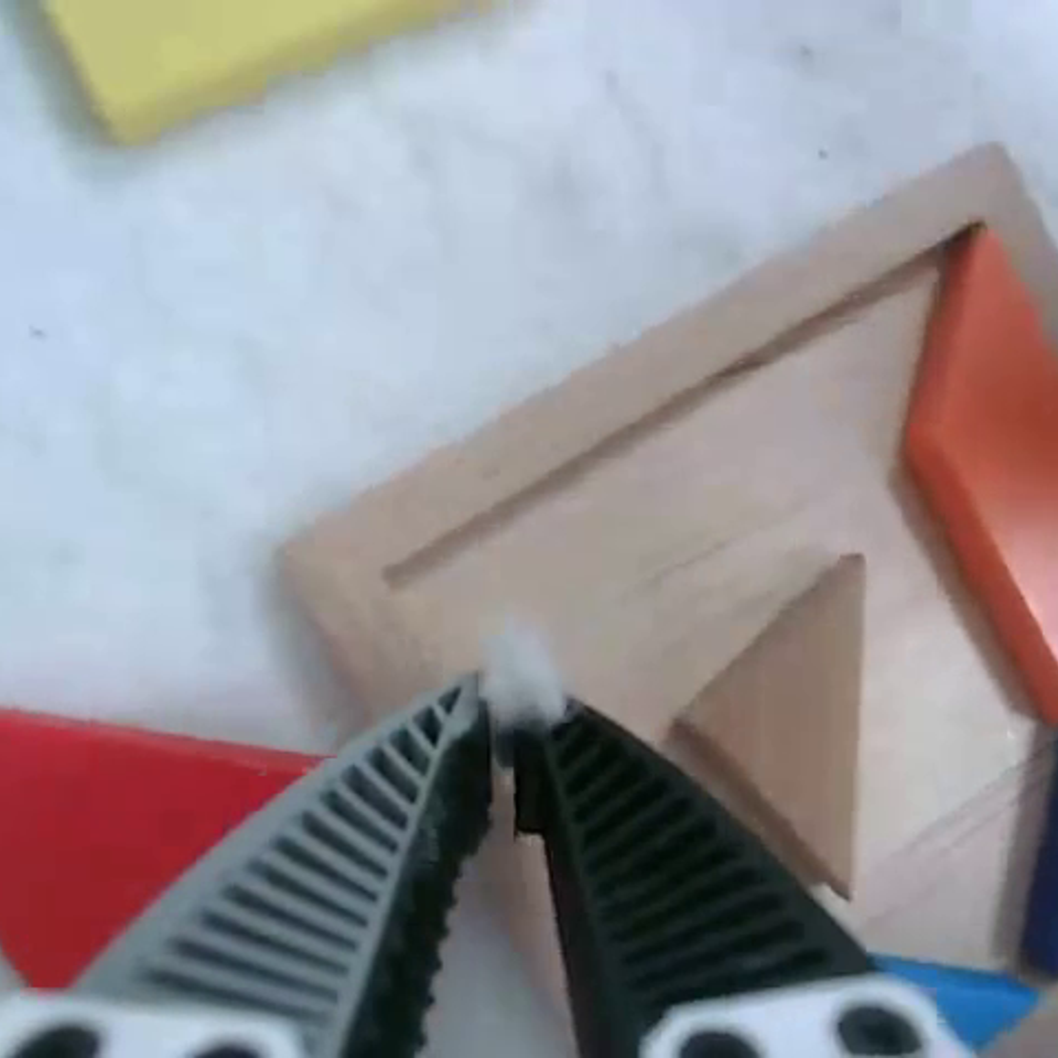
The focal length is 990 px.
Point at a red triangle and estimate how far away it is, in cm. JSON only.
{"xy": [56, 821], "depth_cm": 12.3}
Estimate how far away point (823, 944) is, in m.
0.084
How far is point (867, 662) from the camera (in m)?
0.150
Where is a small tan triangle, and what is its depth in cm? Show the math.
Pixel: (776, 717)
Edge pixels: (680, 719), (858, 726)
Size in pixels = sqrt((858 - 680)^2 + (726 - 719)^2) = 178 px
Actual size: about 2.7 cm
Distance from the camera = focal length * actual size / size in pixels = 990 * 2.7 / 178 = 15.0 cm
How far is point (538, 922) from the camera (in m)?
0.137
